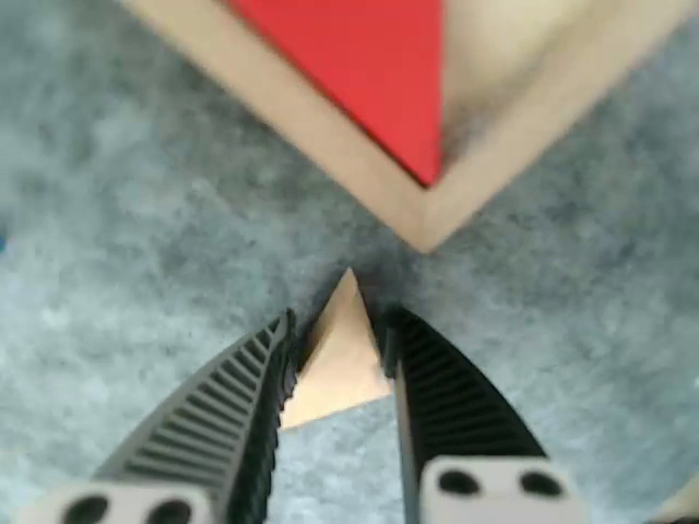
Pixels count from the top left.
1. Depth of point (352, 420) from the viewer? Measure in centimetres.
about 13.9 cm
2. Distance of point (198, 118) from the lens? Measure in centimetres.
about 9.9 cm
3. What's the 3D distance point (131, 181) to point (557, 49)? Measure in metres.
about 0.090 m
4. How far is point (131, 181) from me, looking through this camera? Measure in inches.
about 4.1 in
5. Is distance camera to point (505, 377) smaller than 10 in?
yes
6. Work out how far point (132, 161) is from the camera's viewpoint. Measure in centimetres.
about 10.2 cm
